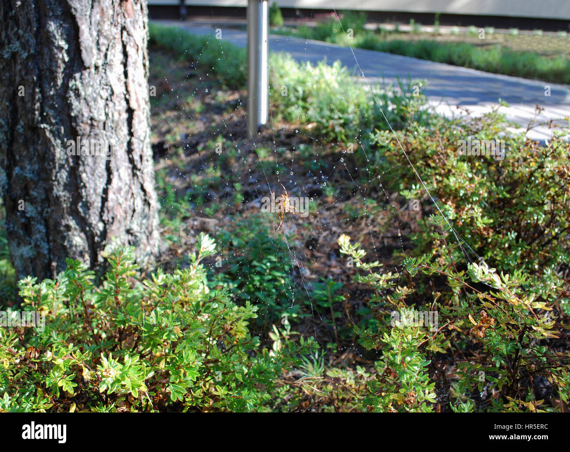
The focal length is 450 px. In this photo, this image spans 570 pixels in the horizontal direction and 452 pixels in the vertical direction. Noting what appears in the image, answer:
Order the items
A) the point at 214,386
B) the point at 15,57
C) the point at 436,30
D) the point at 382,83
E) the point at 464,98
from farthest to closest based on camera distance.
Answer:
1. the point at 436,30
2. the point at 464,98
3. the point at 382,83
4. the point at 15,57
5. the point at 214,386

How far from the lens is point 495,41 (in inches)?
515

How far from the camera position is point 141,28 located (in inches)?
112

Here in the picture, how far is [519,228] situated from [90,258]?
2.67 metres

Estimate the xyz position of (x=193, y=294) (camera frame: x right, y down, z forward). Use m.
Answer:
(-0.42, 0.32, 2.08)

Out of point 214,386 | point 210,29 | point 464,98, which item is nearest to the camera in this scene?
point 214,386

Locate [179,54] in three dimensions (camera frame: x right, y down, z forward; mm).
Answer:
(-1991, -3240, 8484)

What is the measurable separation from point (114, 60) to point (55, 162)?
0.71 meters

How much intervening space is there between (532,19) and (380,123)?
16172 mm

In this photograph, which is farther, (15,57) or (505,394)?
(15,57)

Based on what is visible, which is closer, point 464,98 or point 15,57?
point 15,57

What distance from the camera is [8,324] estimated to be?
2066 millimetres

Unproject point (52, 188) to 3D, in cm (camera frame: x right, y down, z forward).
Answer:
(-142, -23, 275)

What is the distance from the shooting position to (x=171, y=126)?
6090mm

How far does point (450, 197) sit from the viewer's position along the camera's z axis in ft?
8.68

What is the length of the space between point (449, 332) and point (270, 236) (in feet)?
4.41

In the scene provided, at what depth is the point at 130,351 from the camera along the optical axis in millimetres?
2004

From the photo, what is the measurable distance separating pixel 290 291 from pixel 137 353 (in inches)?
44.6

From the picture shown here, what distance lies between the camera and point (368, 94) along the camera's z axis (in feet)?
15.5

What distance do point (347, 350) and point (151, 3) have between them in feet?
56.0

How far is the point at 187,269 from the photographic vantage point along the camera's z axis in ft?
6.88

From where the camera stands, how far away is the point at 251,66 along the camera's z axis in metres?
2.69
